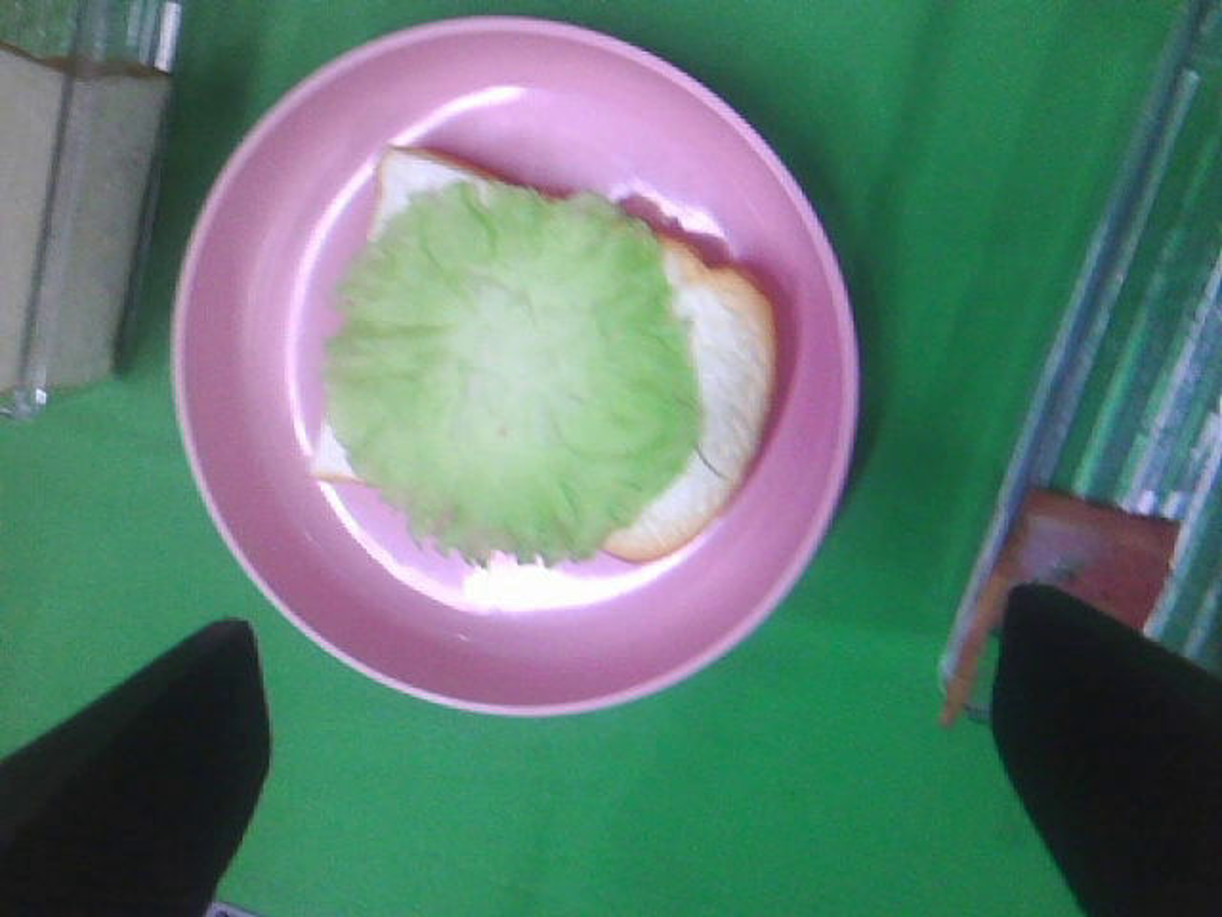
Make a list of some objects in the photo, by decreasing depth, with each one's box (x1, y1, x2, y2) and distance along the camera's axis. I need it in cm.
- pink plate: [174, 17, 857, 714], 28.1 cm
- green lettuce leaf: [325, 183, 701, 562], 27.8 cm
- clear plastic container: [0, 0, 183, 418], 27.3 cm
- reddish brown slice: [941, 489, 1178, 726], 27.2 cm
- clear plastic container: [939, 0, 1222, 718], 27.0 cm
- white bread slice: [311, 149, 775, 562], 26.4 cm

